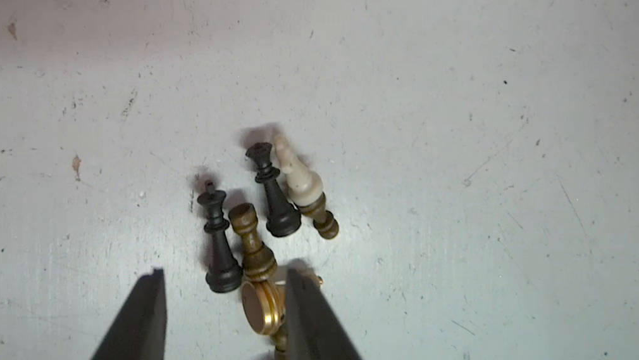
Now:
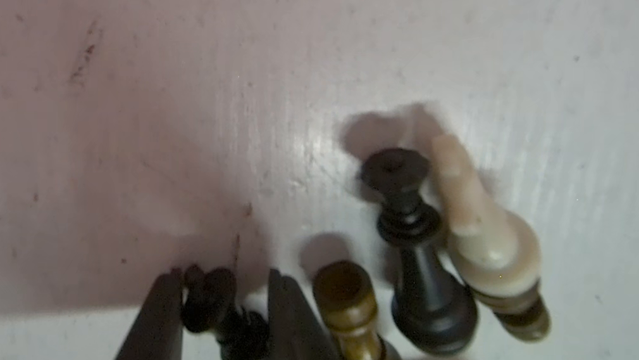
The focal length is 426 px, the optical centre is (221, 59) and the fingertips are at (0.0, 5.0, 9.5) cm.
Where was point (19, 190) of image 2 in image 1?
[93, 167]
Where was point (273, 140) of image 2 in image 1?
[207, 140]
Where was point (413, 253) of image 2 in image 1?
[267, 185]
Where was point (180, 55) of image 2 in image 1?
[168, 102]
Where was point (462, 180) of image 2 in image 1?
[283, 149]
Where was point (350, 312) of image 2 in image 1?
[242, 219]
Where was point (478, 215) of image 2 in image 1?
[290, 163]
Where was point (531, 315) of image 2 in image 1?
[327, 222]
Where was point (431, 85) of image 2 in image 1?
[273, 115]
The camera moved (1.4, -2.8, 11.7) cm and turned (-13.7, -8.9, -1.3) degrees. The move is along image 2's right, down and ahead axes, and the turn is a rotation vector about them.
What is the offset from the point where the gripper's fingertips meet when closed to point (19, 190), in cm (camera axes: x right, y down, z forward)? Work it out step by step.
In image 1: (93, 167)
Lens distortion: small
Corrected for the turn = (93, 167) rotated by (13.7, 8.9, 1.3) degrees = (164, 59)
Shift in x = 164 - 19 = 145 px
Pixels from centre = 164 - 221 = -57 px
Depth = (focal length * move right - pixels from centre * move ahead) / shift = (426 * 1.4 - (-57) * 11.7) / 145 = (596.4 - (-666.9)) / 145 = 1263.3 / 145 = 8.7 cm
Right of the camera: about -4.1 cm
Down from the camera: about 2.5 cm
Offset = (right, down, depth) - fingertips = (-4.1, 2.5, 8.7) - (0.0, 5.0, 9.5) = (-4.1, -2.5, -0.8) cm
Between the fingers? no
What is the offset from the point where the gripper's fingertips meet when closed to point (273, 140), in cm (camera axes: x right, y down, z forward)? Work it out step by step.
In image 1: (207, 140)
Lens distortion: small
Corrected for the turn = (207, 140) rotated by (13.7, 8.9, 1.3) degrees = (273, 38)
Shift in y = 38 - 140 = -102 px
Pixels from centre = 38 - 59 = -21 px
Depth = (focal length * move down - pixels from centre * move ahead) / shift = (426 * (-2.8) - (-21) * 11.7) / (-102) = (-1192.8 - (-245.7)) / (-102) = -947.1 / (-102) = 9.3 cm
Right of the camera: about 1.1 cm
Down from the camera: about 1.6 cm
Offset = (right, down, depth) - fingertips = (1.1, 1.6, 9.3) - (0.0, 5.0, 9.5) = (1.1, -3.4, -0.2) cm
Between the fingers? no
